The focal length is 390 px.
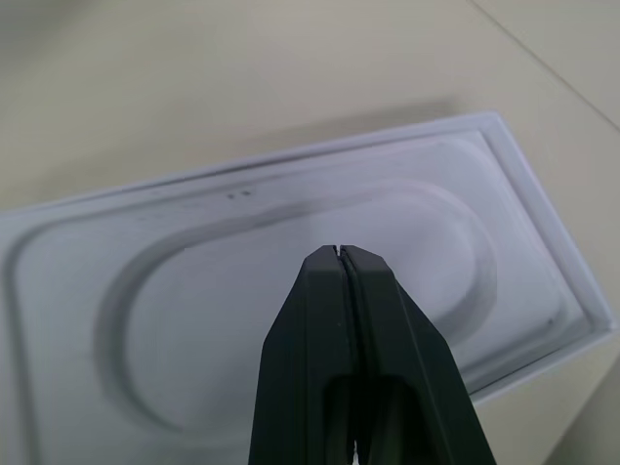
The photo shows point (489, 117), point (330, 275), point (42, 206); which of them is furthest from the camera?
point (489, 117)

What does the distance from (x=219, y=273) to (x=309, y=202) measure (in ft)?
0.12

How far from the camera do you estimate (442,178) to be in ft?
0.44

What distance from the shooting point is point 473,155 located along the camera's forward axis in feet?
0.46

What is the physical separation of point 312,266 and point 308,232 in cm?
3.9

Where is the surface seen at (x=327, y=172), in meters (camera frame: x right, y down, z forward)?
(0.006, -0.020, 0.126)

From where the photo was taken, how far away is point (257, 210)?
11.6cm

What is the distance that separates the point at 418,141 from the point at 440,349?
0.09 m

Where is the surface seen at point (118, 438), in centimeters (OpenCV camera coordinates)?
(-4.4, 4.7, 8.7)

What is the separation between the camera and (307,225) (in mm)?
118

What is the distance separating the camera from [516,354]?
0.379 ft

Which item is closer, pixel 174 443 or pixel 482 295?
pixel 174 443

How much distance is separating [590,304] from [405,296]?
92 millimetres

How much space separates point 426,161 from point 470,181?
1.7 cm

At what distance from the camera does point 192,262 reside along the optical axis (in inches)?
4.18

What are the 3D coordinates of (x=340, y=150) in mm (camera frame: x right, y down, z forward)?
(10, -28, 131)

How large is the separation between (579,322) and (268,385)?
0.11 metres

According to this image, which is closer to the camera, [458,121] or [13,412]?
[13,412]

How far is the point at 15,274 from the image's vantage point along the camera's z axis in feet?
0.32

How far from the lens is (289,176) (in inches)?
4.82

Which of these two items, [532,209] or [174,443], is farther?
[532,209]

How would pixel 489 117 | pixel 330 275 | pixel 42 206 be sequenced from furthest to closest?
pixel 489 117 → pixel 42 206 → pixel 330 275

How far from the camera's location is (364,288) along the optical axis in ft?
0.23
